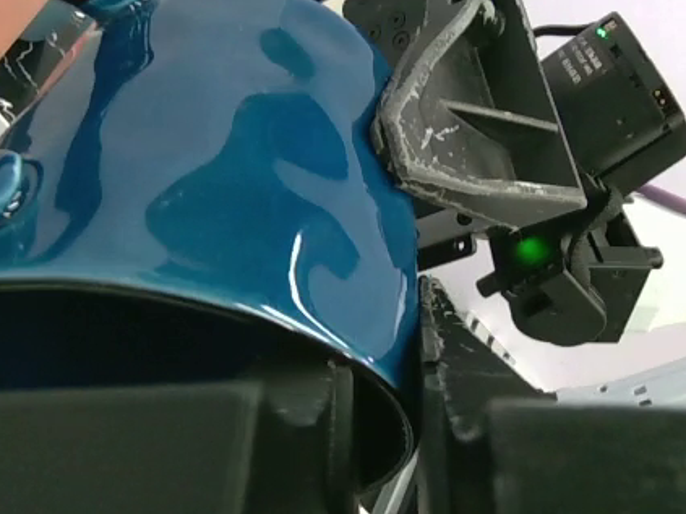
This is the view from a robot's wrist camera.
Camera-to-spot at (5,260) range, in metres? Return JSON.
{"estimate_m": 0.090}

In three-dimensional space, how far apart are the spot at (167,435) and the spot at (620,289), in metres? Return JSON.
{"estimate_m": 0.301}

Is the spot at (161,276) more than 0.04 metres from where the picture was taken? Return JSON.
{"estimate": true}

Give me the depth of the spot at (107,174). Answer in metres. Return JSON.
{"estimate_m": 0.096}

